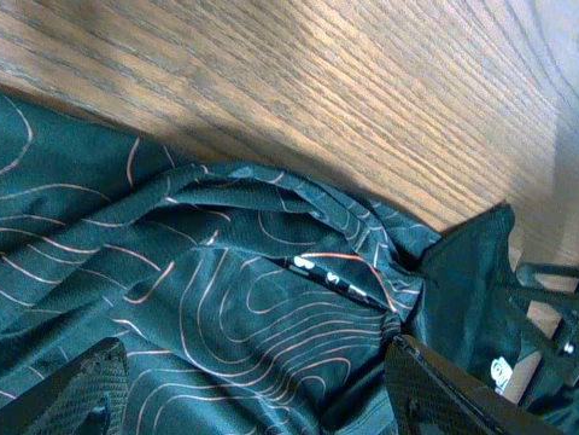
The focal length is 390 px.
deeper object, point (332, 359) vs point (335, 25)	Point (332, 359)
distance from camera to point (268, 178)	20.1 centimeters
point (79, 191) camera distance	15.7 centimeters
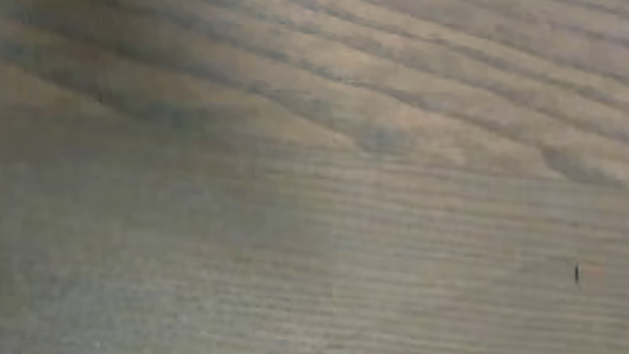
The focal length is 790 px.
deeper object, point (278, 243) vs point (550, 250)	Point (550, 250)
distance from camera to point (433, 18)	31.9 centimeters
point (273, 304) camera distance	26.8 centimeters
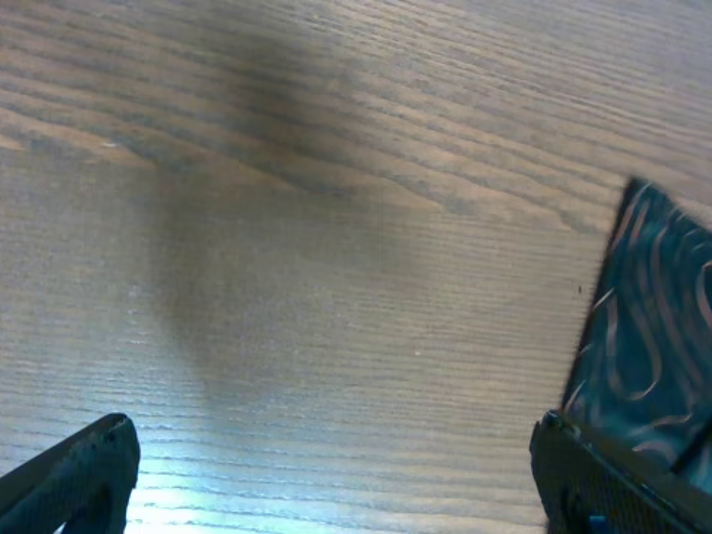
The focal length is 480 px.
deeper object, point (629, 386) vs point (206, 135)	Point (629, 386)
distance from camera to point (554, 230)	30.7 centimeters
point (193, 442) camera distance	23.0 centimeters
